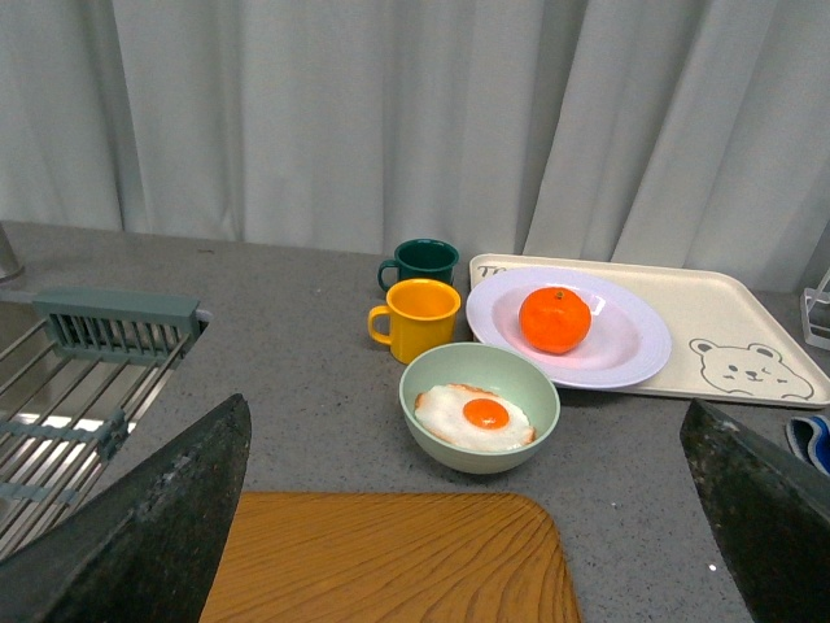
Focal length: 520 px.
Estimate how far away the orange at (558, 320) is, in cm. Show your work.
Actual size ≈ 7.6 cm
Opposite edges: (519, 320), (590, 320)
Size in pixels = 590 - 519 = 71 px
Depth = focal length · actual size / size in pixels = 520 · 7.6 / 71 = 55.7 cm
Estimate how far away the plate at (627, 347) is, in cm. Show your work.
Actual size ≈ 22.8 cm
Opposite edges: (482, 281), (659, 370)
Size in pixels = √((659 - 482)² + (370 - 281)²) = 198 px
Depth = focal length · actual size / size in pixels = 520 · 22.8 / 198 = 59.9 cm
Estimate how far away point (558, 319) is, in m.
0.548
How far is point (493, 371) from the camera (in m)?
0.492
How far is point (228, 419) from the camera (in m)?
0.088
